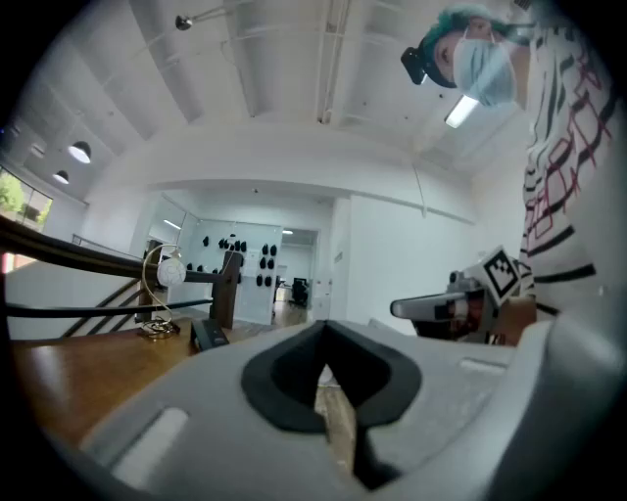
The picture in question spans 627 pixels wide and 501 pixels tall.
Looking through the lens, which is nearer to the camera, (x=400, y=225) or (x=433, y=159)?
(x=400, y=225)

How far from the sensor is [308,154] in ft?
5.965

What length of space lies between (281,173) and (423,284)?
2.254m

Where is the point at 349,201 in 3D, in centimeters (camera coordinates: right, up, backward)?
(40.7, 65.3, -192.1)

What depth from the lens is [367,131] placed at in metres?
2.023

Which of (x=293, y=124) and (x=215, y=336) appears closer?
(x=215, y=336)

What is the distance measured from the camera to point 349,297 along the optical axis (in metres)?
1.491

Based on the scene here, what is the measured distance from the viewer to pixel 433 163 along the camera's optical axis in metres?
2.070

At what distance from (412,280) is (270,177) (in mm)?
2149

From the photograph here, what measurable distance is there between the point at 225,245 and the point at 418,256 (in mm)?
4095

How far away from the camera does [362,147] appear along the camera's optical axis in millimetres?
1952

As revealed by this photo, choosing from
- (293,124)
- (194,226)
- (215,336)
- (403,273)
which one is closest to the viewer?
(215,336)

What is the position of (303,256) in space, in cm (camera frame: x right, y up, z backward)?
(-51.9, -25.1, -481.0)

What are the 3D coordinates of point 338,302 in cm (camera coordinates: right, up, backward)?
(25.4, -70.6, -186.5)

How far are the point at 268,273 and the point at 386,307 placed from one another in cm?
271.0

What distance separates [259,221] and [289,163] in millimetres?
2238

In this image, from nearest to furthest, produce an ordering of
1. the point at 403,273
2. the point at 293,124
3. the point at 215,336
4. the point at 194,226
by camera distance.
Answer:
1. the point at 215,336
2. the point at 403,273
3. the point at 293,124
4. the point at 194,226

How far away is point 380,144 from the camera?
2.017m

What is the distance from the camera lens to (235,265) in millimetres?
1514

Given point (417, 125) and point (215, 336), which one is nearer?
point (215, 336)

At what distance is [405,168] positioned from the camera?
1.933 m

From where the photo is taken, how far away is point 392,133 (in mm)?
1950

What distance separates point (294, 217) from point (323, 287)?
2.012 m
